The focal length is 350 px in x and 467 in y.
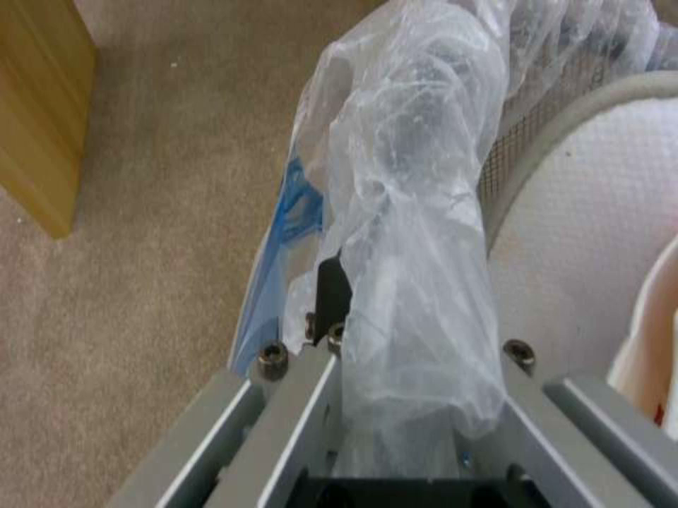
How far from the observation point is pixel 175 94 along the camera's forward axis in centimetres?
65.5

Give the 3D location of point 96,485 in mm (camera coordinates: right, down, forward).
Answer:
(-272, 194, 378)

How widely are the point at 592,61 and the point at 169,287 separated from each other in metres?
0.49

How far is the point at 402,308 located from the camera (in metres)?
0.09

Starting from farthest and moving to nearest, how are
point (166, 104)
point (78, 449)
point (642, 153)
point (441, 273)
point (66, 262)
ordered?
1. point (166, 104)
2. point (66, 262)
3. point (78, 449)
4. point (642, 153)
5. point (441, 273)

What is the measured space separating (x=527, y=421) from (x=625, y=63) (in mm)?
141

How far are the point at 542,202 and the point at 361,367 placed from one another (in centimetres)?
12.3

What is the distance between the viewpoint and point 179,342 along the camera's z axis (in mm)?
446

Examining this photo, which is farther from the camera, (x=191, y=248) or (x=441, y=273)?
(x=191, y=248)

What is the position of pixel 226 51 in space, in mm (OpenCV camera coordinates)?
(-235, -310, 707)

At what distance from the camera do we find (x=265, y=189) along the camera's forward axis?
1.793 feet

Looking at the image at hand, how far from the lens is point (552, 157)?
0.516 ft

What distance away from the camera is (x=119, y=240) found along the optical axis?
51.8 centimetres

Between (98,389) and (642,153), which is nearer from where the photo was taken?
(642,153)

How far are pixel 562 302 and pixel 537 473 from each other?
110 mm

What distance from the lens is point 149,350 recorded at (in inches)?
17.48

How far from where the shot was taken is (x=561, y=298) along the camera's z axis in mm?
158

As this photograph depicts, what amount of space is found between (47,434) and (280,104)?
1.611ft

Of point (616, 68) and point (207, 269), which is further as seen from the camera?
point (207, 269)

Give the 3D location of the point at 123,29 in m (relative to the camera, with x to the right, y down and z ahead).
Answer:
(-0.477, -0.368, 0.754)

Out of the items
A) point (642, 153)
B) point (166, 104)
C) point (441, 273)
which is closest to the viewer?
point (441, 273)

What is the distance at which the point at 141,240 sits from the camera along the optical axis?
0.52 meters

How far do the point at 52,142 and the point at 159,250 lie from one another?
218 mm
